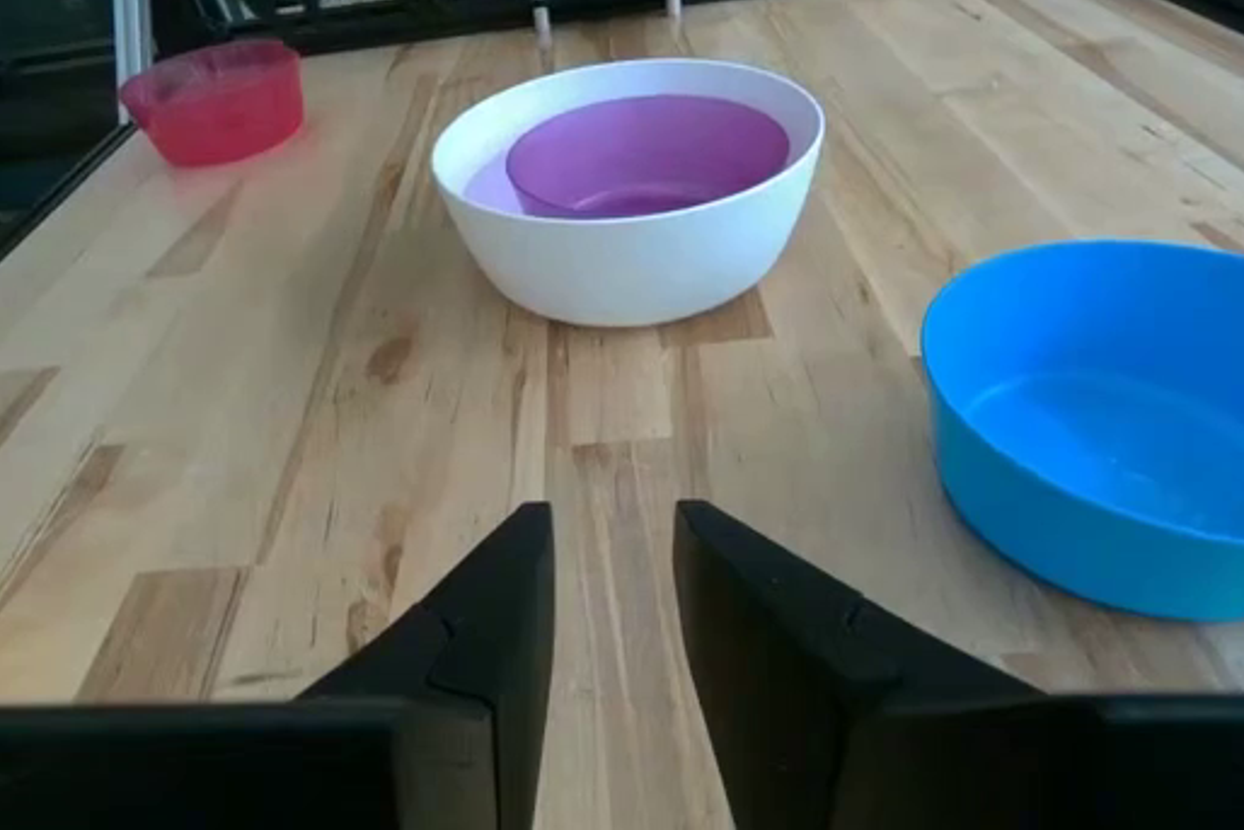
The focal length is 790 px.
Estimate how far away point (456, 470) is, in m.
0.276
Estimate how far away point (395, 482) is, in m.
0.275
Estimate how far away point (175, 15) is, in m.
0.690
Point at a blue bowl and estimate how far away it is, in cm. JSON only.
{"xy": [1119, 347], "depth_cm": 25.4}
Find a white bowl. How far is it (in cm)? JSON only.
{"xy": [644, 269], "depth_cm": 29.5}
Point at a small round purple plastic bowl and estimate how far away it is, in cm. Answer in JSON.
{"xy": [657, 153], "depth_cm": 39.2}
